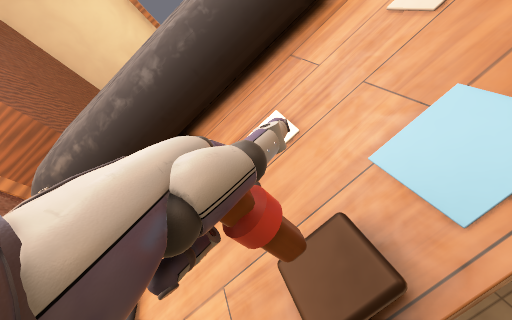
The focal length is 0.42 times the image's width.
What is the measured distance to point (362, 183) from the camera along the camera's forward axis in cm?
28.3

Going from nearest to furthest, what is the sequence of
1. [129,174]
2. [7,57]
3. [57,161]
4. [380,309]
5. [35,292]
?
1. [35,292]
2. [129,174]
3. [380,309]
4. [57,161]
5. [7,57]

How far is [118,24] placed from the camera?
2.183m

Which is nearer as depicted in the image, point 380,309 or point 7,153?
point 380,309

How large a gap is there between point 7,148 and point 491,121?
7.162 feet

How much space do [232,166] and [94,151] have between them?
2.170 feet

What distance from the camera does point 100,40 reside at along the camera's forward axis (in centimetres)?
220.0

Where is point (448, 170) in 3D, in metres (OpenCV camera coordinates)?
(0.200, 0.011, 0.233)

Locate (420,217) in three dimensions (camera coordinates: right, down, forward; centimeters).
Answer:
(16.8, 5.9, 22.8)

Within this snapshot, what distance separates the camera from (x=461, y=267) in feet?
0.629

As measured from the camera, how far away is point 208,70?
0.585 meters

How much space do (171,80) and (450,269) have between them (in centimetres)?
61.7

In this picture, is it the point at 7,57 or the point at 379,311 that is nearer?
the point at 379,311

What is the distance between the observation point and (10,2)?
1868mm

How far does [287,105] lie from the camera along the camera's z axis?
466 millimetres

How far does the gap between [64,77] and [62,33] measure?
45.4 centimetres

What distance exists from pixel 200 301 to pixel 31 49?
2674 mm

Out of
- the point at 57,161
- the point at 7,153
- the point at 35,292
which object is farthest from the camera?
the point at 7,153

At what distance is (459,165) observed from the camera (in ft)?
0.752

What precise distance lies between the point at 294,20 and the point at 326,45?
246mm

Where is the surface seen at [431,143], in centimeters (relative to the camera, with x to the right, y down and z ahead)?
(20.1, -1.9, 25.6)

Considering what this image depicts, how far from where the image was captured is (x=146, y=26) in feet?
7.438

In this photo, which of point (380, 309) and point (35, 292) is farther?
point (380, 309)
